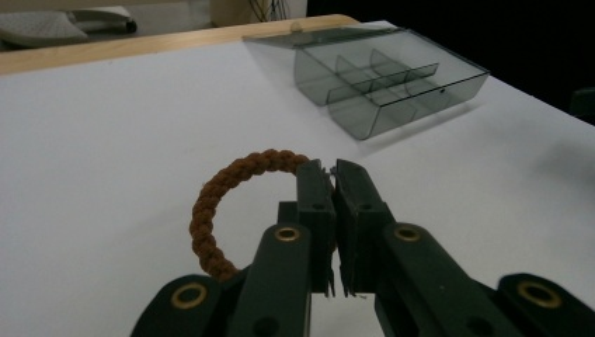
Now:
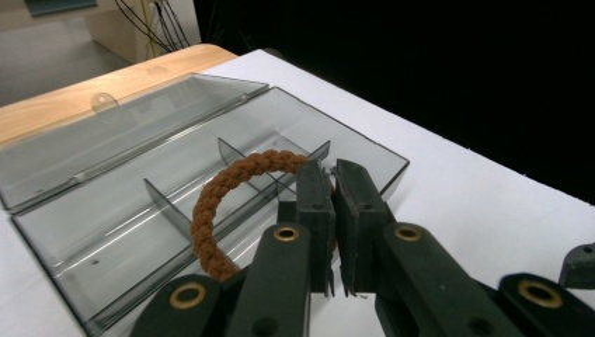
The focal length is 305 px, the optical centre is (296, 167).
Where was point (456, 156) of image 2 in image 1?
[519, 98]
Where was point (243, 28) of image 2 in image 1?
hidden
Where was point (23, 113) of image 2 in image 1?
[242, 30]
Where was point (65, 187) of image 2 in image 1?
[310, 44]
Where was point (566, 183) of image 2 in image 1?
out of view
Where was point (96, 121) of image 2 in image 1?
[298, 33]
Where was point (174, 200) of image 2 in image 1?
[342, 76]
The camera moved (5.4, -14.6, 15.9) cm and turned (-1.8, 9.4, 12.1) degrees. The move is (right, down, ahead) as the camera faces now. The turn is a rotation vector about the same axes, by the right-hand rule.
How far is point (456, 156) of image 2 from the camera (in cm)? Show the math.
In image 1: (519, 98)
Lens distortion: small
Without the rotation = (519, 98) rotated by (1.8, -9.4, -12.1) degrees = (434, 58)
Parallax in y = 58 − 156 = -98 px
Pixels from centre = 58 − 167 = -109 px
Depth = (focal length × move down − pixels from centre × move ahead) / parallax = (305 × (-14.6) − (-109) × 15.9) / (-98) = (-4453 − (-1733.1)) / (-98) = -2719.9 / (-98) = 27.8 cm
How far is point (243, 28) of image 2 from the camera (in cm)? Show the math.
In image 1: hidden, so can't triangulate
Depth by eye ≈ 118.2 cm
